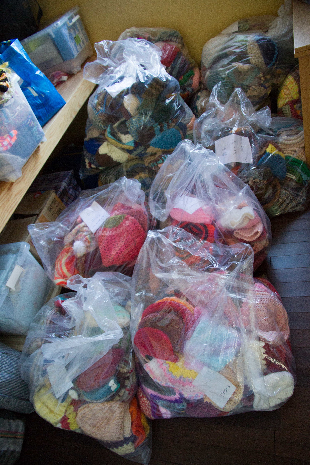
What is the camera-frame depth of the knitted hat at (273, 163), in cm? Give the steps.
Edge pixels: (259, 159), (285, 175)
Physical size parallel to the image plane ≈ 11.6 cm
Size in pixels = sqrt((285 - 259)^2 + (175 - 159)^2) = 31 px
Focal length ≈ 280 px
Distance from the camera = focal length * physical size / size in pixels = 280 * 11.6 / 31 = 104.8 cm
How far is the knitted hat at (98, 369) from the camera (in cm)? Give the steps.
Edge pixels: (80, 389), (124, 351)
Physical size parallel to the image plane ≈ 16.9 cm
Size in pixels = sqrt((124 - 80)^2 + (389 - 351)^2) = 58 px
Distance from the camera = focal length * physical size / size in pixels = 280 * 16.9 / 58 = 81.6 cm
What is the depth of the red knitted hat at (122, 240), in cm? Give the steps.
Edge pixels: (121, 214), (121, 264)
Physical size parallel to the image plane ≈ 17.7 cm
Size in pixels = 264 - 214 = 50 px
Distance from the camera = focal length * physical size / size in pixels = 280 * 17.7 / 50 = 99.1 cm
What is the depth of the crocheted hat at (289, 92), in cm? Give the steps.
Edge pixels: (296, 65), (300, 119)
Physical size parallel to the image plane ≈ 22.4 cm
Size in pixels = sqrt((300 - 296)^2 + (119 - 65)^2) = 54 px
Distance from the camera = focal length * physical size / size in pixels = 280 * 22.4 / 54 = 116.1 cm
